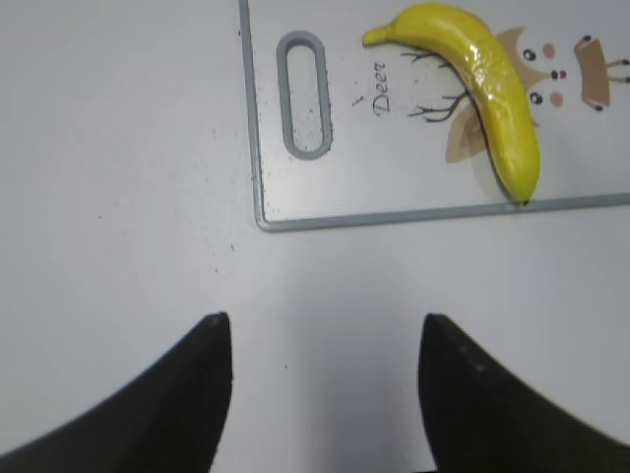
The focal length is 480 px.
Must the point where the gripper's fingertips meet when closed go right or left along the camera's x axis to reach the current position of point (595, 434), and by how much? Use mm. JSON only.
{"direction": "right", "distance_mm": 39}

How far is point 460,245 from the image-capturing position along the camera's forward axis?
39.0 cm

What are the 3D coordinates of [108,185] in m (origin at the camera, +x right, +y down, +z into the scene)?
(-0.170, -0.030, 0.397)

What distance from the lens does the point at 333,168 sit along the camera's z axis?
394mm

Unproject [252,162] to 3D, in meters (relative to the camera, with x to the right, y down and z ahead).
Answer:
(-0.053, -0.049, 0.395)

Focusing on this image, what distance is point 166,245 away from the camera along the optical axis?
390mm

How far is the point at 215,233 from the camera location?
39.1cm

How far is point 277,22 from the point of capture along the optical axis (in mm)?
410

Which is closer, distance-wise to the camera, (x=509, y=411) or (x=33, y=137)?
(x=509, y=411)

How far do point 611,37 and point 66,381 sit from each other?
520 mm

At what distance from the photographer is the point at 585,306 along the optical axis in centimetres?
38.3

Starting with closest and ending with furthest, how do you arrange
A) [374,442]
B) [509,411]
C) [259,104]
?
[509,411]
[374,442]
[259,104]

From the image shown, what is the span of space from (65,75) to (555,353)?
0.46 metres

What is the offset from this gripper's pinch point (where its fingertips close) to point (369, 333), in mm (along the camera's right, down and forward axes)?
(39, 55, 261)

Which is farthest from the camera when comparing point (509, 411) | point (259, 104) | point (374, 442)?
point (259, 104)

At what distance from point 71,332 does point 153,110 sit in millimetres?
189

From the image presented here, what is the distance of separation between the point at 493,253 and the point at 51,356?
357mm

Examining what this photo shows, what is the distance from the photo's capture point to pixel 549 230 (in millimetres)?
391

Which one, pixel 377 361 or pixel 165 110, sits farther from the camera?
pixel 165 110

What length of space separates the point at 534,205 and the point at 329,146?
17.1 cm

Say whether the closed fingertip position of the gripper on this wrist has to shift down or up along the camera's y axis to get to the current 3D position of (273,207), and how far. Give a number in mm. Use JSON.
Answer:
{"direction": "up", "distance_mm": 45}

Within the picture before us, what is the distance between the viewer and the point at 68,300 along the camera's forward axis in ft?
1.26

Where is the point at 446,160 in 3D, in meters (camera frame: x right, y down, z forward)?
(0.105, -0.051, 0.393)

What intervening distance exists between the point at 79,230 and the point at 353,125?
238 mm

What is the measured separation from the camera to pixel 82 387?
0.38 metres

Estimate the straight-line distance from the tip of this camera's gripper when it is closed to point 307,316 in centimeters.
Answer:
26.6

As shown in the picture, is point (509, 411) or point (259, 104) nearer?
point (509, 411)
